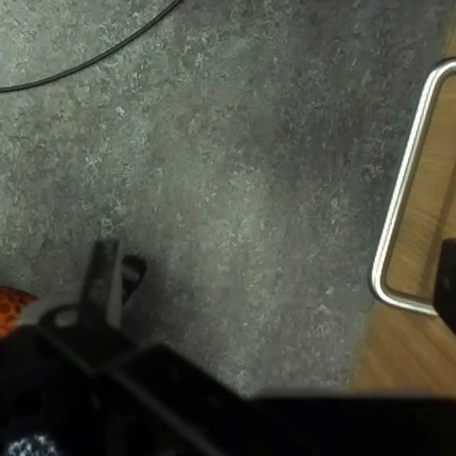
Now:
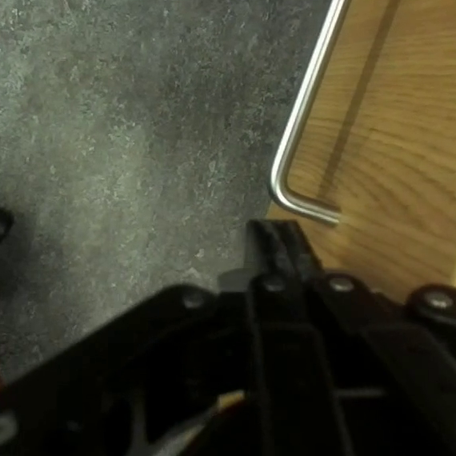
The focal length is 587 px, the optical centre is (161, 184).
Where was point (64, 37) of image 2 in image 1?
[181, 93]
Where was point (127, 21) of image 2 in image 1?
[239, 72]
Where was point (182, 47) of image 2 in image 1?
[293, 90]
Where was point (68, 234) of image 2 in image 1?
[197, 277]
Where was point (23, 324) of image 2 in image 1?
hidden
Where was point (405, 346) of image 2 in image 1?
on the gripper
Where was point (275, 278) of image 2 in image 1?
on the gripper
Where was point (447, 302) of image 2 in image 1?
on the gripper
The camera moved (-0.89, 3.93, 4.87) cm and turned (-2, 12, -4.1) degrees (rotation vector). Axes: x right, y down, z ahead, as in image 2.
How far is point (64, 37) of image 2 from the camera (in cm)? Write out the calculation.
Match in image 1: (181, 93)
Lens distortion: small
With the camera's turn undone = (181, 93) rotated by (2, -12, 4.1) degrees = (64, 68)
Parallax in y = 68 − 37 = 31 px
Pixels from centre = 68 − 184 = -116 px
Depth = (focal length × move down − pixels from centre × move ahead) ÷ parallax = (587 × 3.93 − (-116) × 4.87) ÷ 31 = (2306.91 − (-564.92)) ÷ 31 = 2871.83 ÷ 31 = 92.6 cm
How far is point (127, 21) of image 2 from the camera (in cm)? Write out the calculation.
Match in image 1: (239, 72)
Lens distortion: small
With the camera's turn undone = (239, 72) rotated by (2, -12, 4.1) degrees = (124, 53)
Parallax in y = 53 − 21 = 32 px
Pixels from centre = 53 − 184 = -131 px
Depth = (focal length × move down − pixels from centre × move ahead) ÷ parallax = (587 × 3.93 − (-131) × 4.87) ÷ 32 = (2306.91 − (-637.97)) ÷ 32 = 2944.88 ÷ 32 = 92.0 cm
